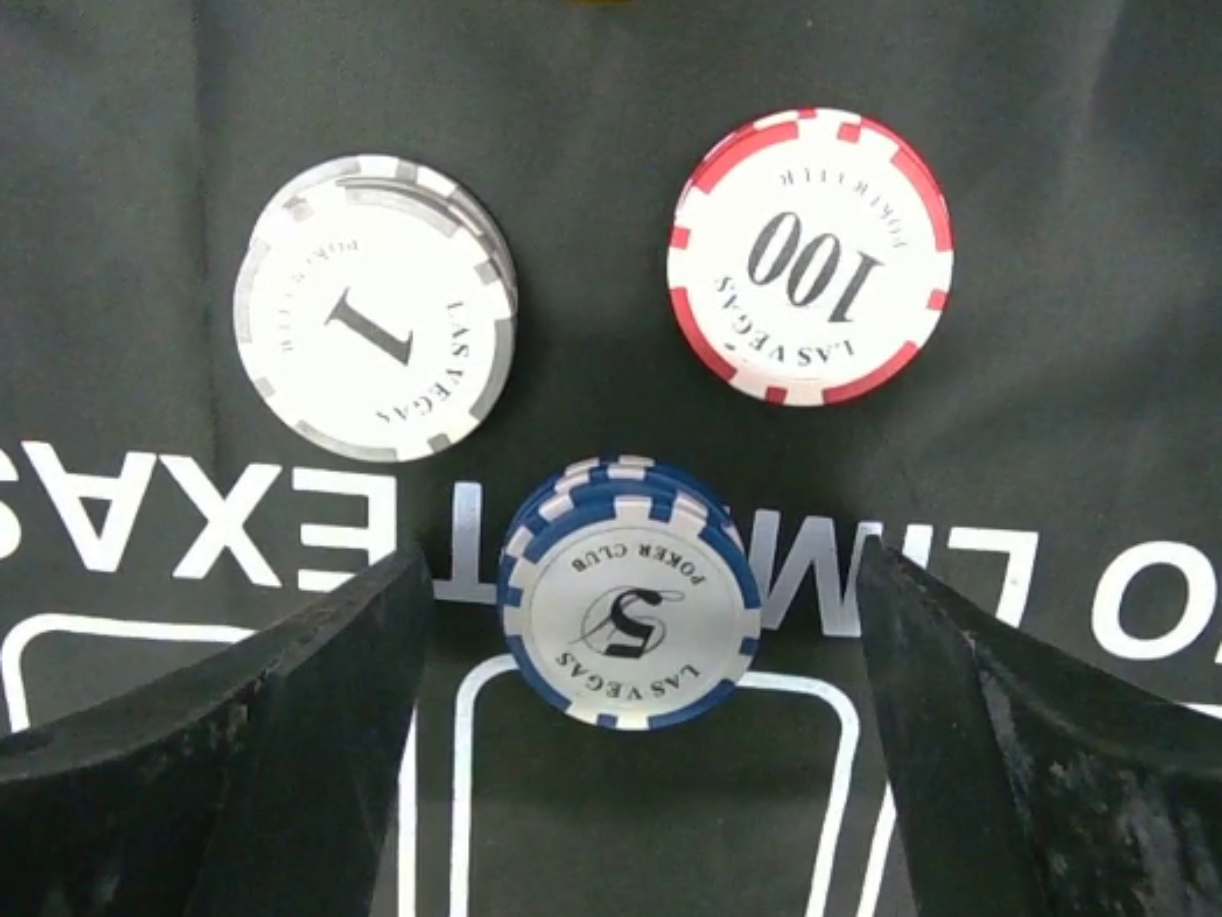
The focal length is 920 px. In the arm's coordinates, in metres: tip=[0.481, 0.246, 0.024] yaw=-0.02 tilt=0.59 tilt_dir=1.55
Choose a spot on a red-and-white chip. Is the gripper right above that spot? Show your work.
Red-and-white chip: pixel (810, 246)
Where the gripper would land: (643, 569)
Gap right in the picture: about 0.024 m
Gap up in the picture: about 0.052 m
Picture right, in the arm's axes = (cos(yaw), sin(yaw)) = (cos(-0.02), sin(-0.02)) = (1.000, -0.020)
Picture up, in the arm's axes = (-sin(yaw), cos(yaw)) = (0.020, 1.000)
Move = gap right * picture right + gap up * picture up = 0.024 * (1.000, -0.020) + 0.052 * (0.020, 1.000) = (0.025, 0.052) m
Goal = tip + move = (0.481, 0.246) + (0.025, 0.052) = (0.506, 0.298) m
Distance to move = sqrt(0.025^2 + 0.052^2) = 0.058 m
Lined up (within 0.02 m)? 0.058 >= 0.02, so no
